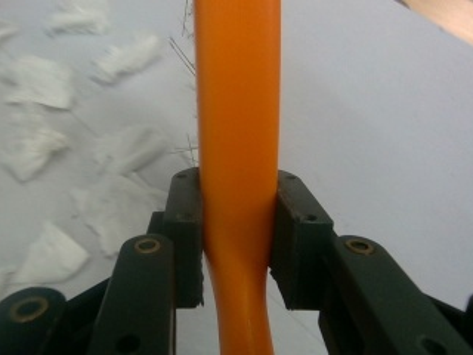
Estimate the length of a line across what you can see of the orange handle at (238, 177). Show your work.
Real size ≈ 2.0 cm
Edge pixels: (201, 177), (275, 177)
Size in the image = 275 − 201 = 74 px
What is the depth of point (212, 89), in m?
0.08
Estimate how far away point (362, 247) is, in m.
0.07
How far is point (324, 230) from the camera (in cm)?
7.5
